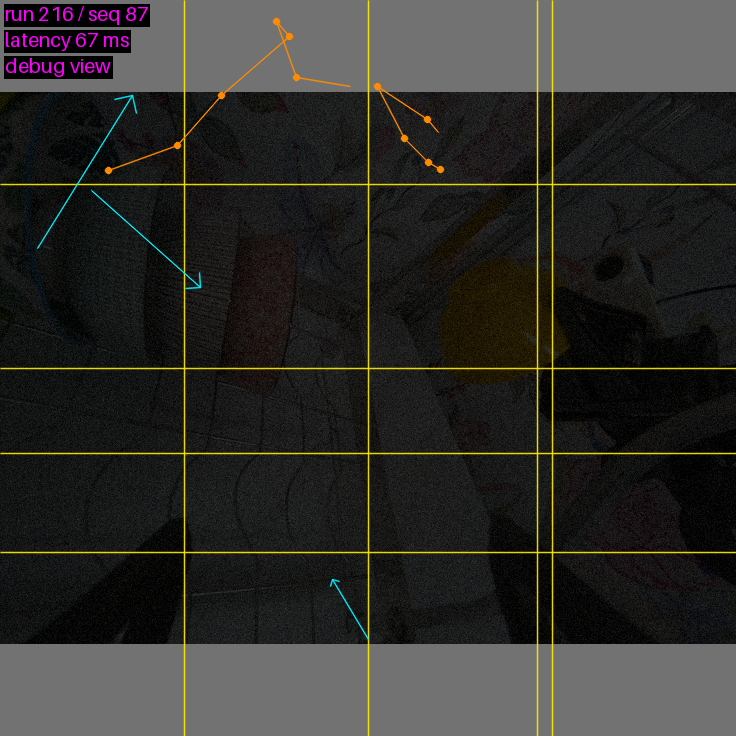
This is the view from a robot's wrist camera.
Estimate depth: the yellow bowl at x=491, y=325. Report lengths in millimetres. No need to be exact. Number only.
240
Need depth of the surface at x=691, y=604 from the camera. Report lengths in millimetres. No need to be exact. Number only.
413
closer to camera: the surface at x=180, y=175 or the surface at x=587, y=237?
surface at x=180, y=175
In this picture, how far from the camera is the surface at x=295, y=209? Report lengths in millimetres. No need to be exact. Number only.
397
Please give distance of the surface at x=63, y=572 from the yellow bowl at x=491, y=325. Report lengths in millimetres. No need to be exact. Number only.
298
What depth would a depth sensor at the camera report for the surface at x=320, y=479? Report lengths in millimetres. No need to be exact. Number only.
298
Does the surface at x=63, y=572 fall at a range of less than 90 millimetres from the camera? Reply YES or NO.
NO
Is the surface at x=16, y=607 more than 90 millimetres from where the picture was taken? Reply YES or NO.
YES
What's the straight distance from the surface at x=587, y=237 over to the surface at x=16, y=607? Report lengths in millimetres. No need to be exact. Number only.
689
